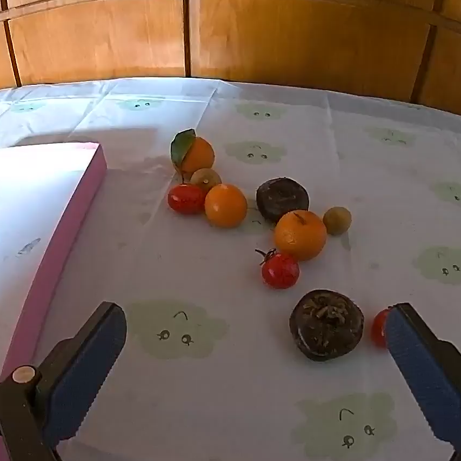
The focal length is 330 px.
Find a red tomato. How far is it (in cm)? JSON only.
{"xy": [279, 270], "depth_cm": 22.8}
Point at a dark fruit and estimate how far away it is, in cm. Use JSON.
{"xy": [327, 330], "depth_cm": 19.0}
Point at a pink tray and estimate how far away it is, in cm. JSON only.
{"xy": [66, 231], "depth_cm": 23.0}
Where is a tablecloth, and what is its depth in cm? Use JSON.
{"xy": [450, 176], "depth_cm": 36.3}
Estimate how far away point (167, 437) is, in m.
0.151
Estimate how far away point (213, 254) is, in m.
0.254
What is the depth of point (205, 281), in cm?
23.6
